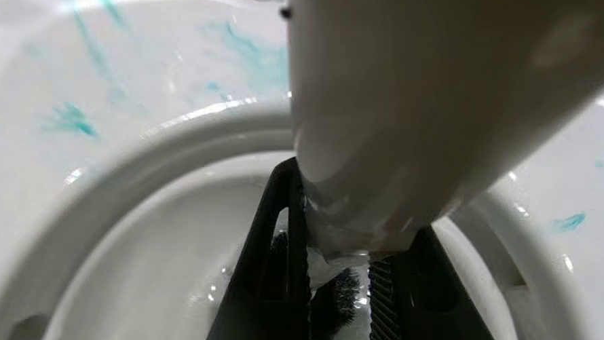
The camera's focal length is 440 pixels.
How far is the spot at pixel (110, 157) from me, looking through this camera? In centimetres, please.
Approx. 19.4 centimetres.
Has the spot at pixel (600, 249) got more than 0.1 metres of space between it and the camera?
Yep.
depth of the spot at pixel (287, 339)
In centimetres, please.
Approx. 7.4 centimetres.
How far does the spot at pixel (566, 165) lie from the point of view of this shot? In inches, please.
Approx. 8.4 inches.
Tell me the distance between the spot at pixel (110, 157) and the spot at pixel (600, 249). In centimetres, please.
Approx. 22.9 centimetres.
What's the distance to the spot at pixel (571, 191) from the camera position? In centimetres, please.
Approx. 21.0 centimetres.
